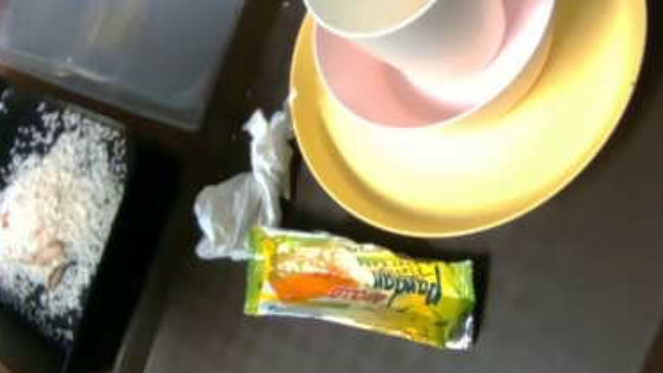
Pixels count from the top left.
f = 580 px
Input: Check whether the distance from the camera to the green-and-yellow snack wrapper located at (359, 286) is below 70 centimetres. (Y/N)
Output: Y.
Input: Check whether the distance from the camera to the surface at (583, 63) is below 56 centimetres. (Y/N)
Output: Y.
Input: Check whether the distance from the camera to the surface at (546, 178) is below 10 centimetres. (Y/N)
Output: N.
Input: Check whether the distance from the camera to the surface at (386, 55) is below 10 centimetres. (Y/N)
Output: N.
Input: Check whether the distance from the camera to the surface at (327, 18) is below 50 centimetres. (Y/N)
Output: Y.
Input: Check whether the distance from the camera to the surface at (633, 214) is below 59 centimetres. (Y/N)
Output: Y.
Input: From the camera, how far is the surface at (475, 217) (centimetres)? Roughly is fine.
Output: 27 centimetres.
